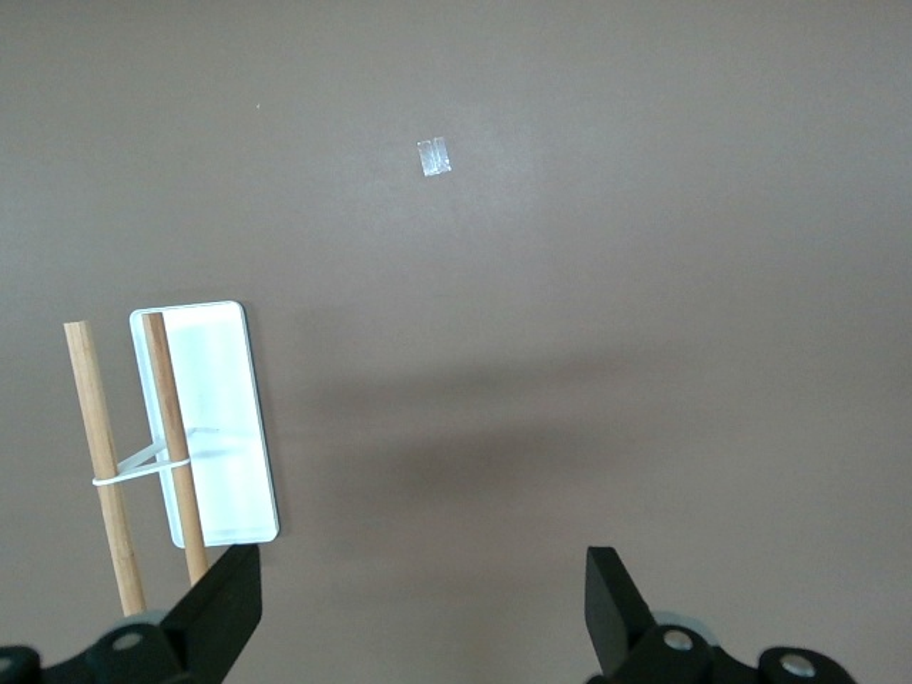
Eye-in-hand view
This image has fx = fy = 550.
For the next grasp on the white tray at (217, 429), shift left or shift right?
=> left
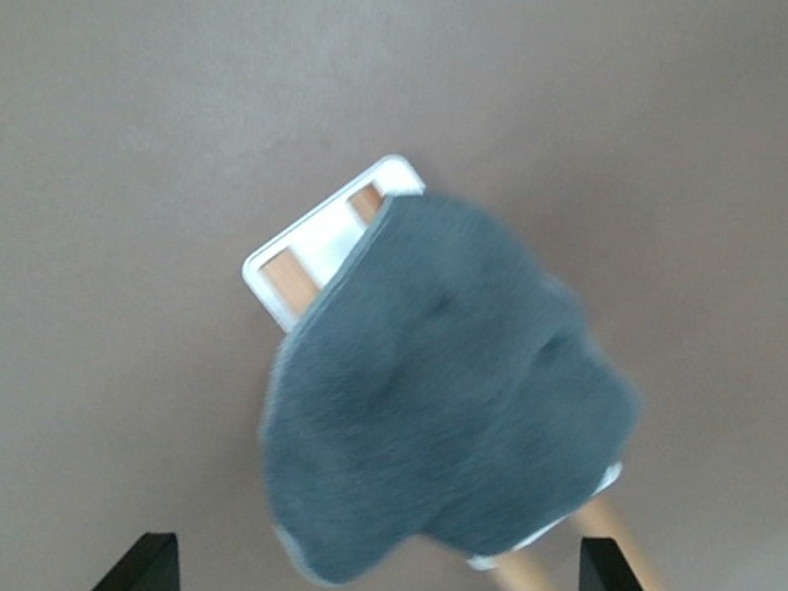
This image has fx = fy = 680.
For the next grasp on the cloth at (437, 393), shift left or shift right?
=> right
